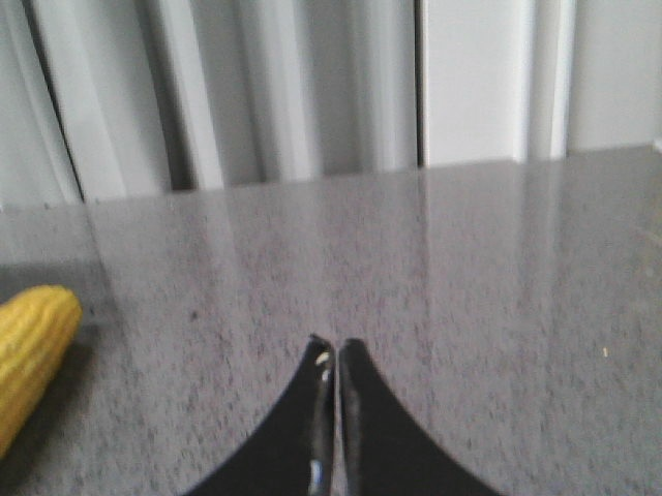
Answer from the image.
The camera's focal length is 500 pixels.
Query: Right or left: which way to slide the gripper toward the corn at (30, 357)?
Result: left
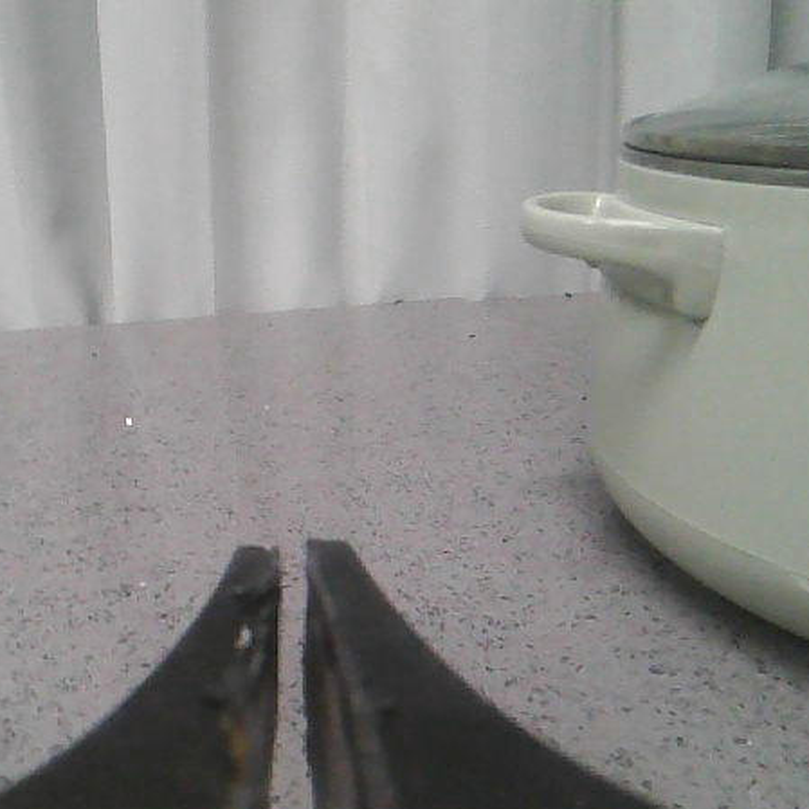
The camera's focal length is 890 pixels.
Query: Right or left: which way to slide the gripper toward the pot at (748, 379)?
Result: right
